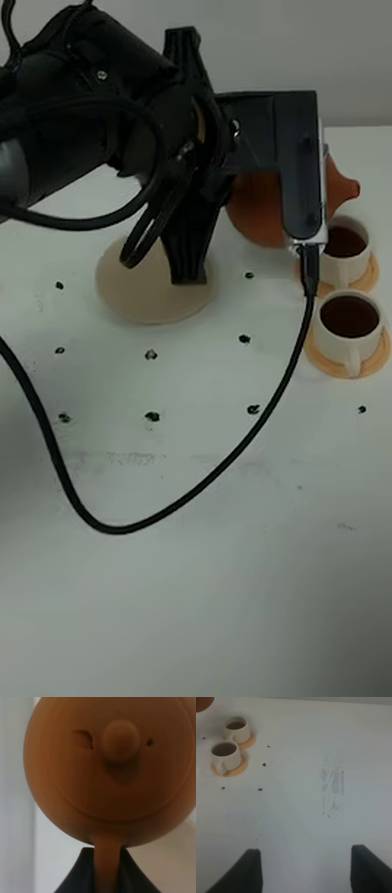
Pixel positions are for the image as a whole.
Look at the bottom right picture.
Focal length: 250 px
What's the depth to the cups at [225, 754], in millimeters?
495 millimeters.
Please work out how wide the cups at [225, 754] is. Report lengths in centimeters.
5.6 centimeters.
